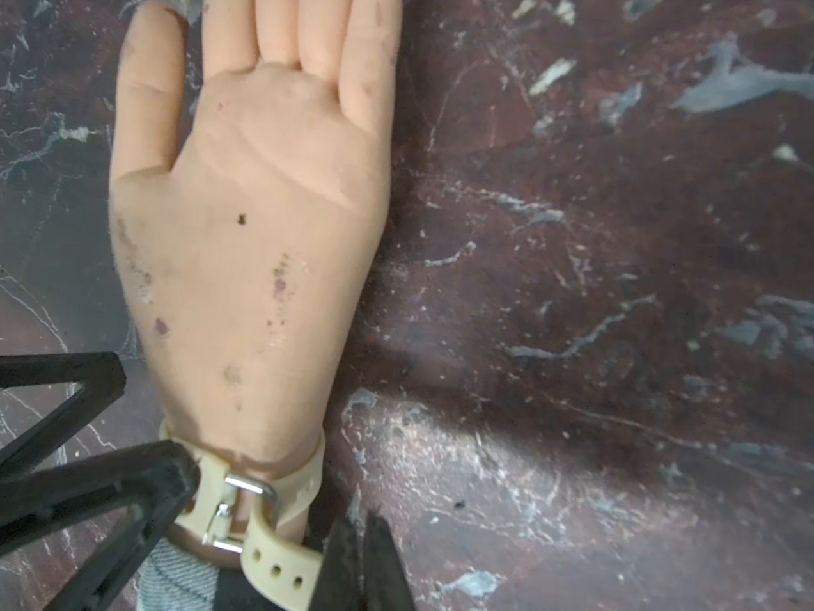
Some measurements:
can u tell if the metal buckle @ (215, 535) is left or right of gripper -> Left
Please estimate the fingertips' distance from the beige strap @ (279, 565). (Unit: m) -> 0.02 meters
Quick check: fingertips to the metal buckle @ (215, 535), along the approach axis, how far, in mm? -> 13 millimeters
